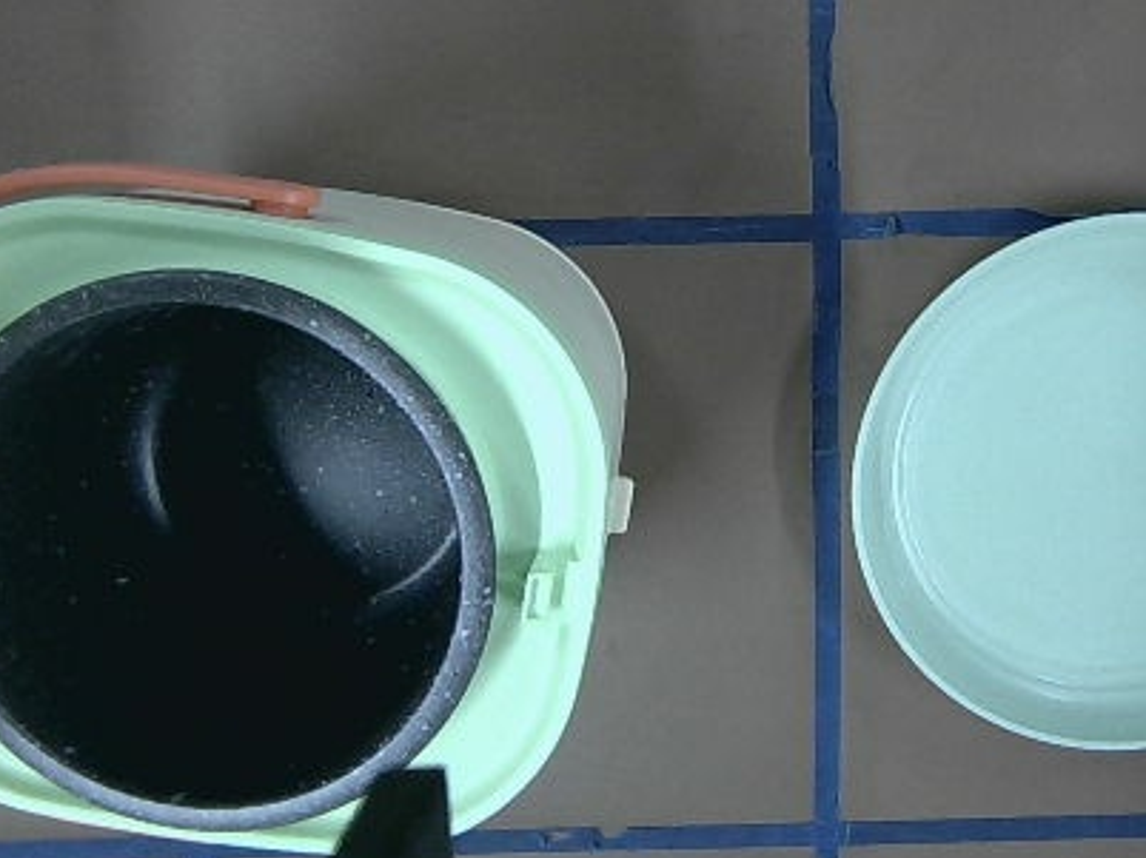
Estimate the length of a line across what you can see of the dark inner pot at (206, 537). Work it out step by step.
Physical size ≈ 13.7 cm
Edge pixels: (202, 272), (202, 828)
Size in the image = 828 - 272 = 556 px
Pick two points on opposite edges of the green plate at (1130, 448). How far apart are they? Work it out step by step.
Physical size ≈ 20.3 cm
Edge pixels: (1127, 215), (1127, 748)
Size in the image = 748 - 215 = 533 px
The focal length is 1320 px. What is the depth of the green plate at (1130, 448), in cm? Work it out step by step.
Distance = focal length * physical size / size in the image = 1320 * 20.3 / 533 = 50.3 cm
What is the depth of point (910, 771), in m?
0.518
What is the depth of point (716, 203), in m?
0.484
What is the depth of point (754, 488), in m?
0.500
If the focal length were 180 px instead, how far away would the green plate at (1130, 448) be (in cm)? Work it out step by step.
Distance = focal length * physical size / size in the image = 180 * 20.3 / 533 = 6.9 cm
